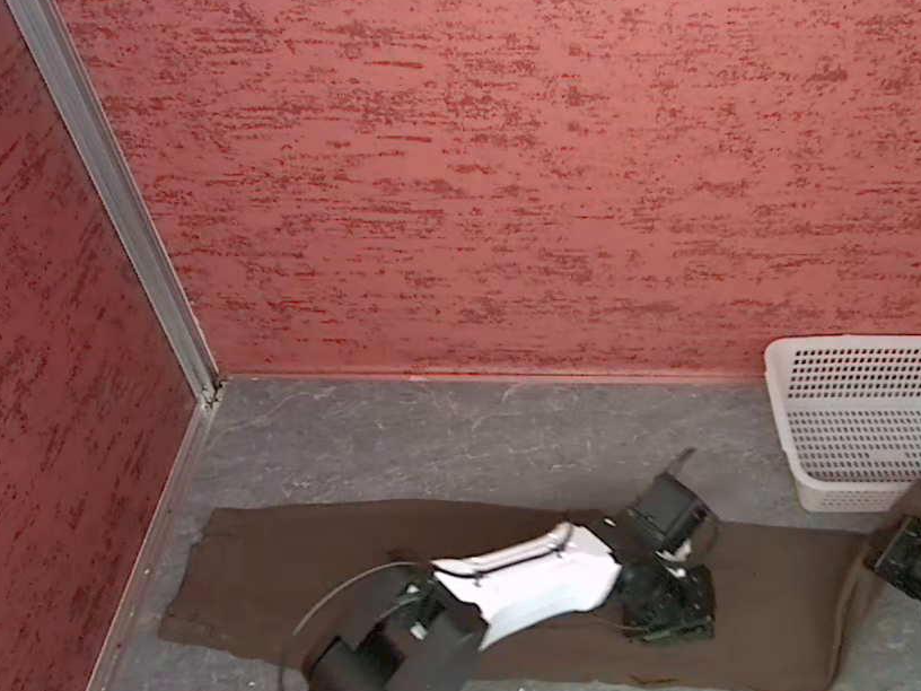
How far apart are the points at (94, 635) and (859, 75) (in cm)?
111.4
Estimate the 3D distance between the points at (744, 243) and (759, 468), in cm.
30.7
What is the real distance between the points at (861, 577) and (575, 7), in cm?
67.3
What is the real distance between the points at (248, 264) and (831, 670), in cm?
91.1
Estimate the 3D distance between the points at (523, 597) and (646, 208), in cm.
60.7
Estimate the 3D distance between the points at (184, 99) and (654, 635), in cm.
80.2
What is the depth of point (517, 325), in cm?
120.0
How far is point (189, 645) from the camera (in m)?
0.95
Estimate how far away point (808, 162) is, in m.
1.00
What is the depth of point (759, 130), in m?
0.95
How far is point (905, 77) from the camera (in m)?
0.91
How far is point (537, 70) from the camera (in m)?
0.90
